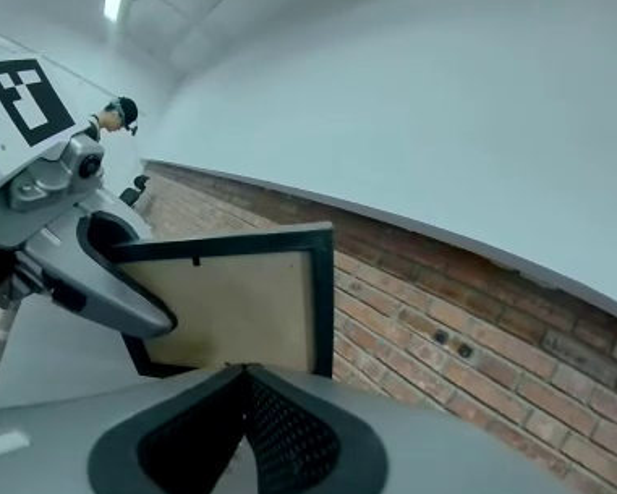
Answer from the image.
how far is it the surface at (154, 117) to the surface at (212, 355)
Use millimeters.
4311
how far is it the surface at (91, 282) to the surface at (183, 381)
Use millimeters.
77
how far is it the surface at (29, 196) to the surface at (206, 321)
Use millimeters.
124
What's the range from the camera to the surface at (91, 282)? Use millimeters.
98
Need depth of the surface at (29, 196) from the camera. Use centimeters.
7.1
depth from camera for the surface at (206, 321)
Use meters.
0.143
